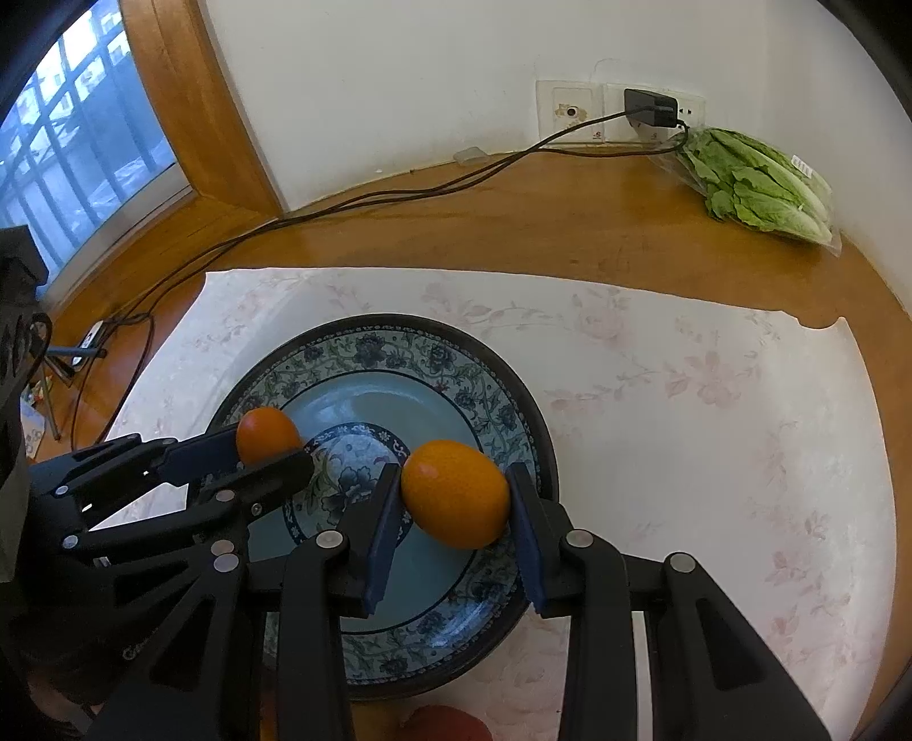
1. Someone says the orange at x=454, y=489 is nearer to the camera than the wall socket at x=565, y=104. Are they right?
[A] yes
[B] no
A
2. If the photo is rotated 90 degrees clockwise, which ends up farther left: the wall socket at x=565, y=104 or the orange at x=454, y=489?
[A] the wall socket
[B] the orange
B
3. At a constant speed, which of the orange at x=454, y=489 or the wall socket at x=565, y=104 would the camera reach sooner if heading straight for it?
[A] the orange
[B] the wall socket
A
